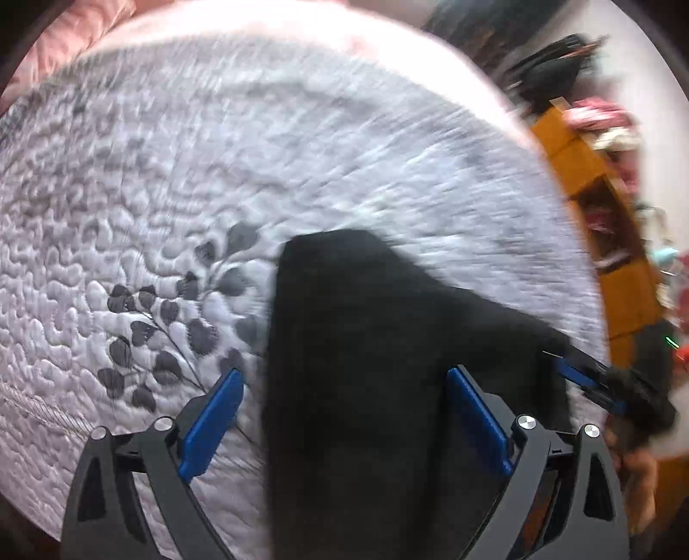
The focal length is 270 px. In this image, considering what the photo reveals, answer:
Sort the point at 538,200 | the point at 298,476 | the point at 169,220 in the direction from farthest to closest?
the point at 538,200 > the point at 169,220 > the point at 298,476

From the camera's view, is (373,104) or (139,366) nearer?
(139,366)

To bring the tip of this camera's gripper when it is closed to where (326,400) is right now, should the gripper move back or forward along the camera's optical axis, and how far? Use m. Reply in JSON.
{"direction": "forward", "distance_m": 0.021}

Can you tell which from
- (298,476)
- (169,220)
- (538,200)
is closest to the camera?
(298,476)

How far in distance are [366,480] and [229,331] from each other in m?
0.131

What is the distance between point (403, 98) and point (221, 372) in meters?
0.452

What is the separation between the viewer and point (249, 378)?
16.0 cm

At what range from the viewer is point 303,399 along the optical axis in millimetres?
152

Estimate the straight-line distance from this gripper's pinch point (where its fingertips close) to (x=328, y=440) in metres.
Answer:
0.056

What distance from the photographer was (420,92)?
38.0cm

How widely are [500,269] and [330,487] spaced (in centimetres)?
28.2

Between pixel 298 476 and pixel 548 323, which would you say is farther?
pixel 548 323

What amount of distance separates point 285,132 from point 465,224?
22.1 centimetres

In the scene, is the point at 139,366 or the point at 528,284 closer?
the point at 139,366

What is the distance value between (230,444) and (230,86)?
0.376 metres

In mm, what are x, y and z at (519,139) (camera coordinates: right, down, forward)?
(478, -420, 516)

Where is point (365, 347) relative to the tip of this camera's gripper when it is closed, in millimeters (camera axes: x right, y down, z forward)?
(14, 0, 36)

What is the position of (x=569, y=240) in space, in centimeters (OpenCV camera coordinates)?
(49.6, -11.7, 41.9)

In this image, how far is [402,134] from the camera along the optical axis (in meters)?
0.294

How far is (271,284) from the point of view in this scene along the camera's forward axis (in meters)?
0.182

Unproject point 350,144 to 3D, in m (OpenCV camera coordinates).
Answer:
(0.006, -0.159, 0.252)

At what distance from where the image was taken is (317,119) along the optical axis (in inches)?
9.92

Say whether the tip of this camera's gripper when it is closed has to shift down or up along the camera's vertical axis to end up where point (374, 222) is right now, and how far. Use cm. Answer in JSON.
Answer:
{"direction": "up", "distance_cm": 9.7}

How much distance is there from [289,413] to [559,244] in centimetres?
53.5

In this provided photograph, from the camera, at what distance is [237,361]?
160 mm

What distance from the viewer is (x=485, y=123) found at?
1.474ft

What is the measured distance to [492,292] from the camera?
256 millimetres
